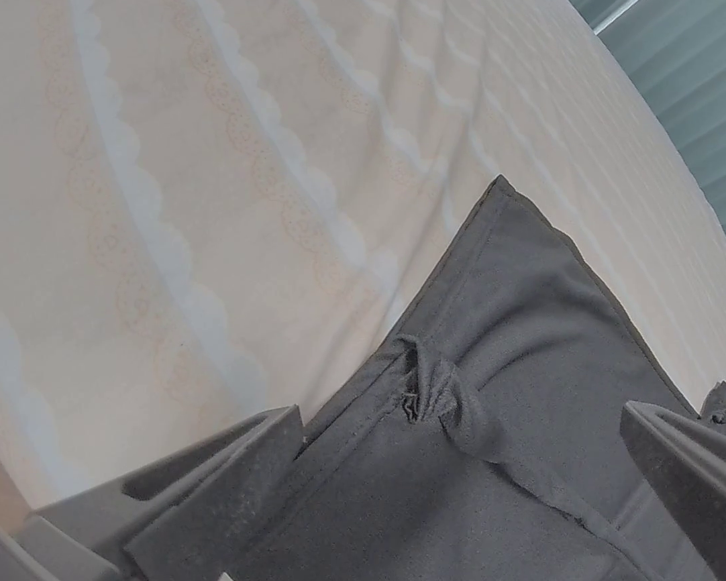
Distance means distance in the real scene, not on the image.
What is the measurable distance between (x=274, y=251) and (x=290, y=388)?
2.32 inches

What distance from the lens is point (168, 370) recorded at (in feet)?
0.42

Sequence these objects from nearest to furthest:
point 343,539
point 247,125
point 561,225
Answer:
point 343,539 → point 247,125 → point 561,225

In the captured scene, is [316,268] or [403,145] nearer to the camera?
[316,268]

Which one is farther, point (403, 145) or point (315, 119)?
point (403, 145)

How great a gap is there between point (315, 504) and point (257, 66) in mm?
219

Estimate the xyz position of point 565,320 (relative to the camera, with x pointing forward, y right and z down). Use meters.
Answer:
(0.218, 0.141, 0.025)

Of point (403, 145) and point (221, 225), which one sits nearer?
point (221, 225)

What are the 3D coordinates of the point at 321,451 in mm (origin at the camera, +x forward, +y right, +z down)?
(129, -17, 60)

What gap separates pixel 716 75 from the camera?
71.3 cm

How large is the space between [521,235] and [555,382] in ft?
0.33

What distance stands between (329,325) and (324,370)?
2.0 cm

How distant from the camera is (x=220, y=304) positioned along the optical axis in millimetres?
142

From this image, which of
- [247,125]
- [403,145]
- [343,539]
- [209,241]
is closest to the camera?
[343,539]

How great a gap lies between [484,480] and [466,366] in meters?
0.06

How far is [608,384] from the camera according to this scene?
8.71 inches

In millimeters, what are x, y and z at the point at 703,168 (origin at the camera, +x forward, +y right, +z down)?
(948, 1409, -487)

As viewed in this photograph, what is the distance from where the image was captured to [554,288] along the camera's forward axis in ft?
0.72

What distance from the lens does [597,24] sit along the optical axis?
0.94 meters

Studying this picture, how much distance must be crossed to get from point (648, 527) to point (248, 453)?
315 millimetres

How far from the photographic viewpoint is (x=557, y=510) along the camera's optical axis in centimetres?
16.8

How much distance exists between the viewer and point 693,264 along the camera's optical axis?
447 millimetres

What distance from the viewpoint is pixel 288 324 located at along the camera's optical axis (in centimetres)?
15.1
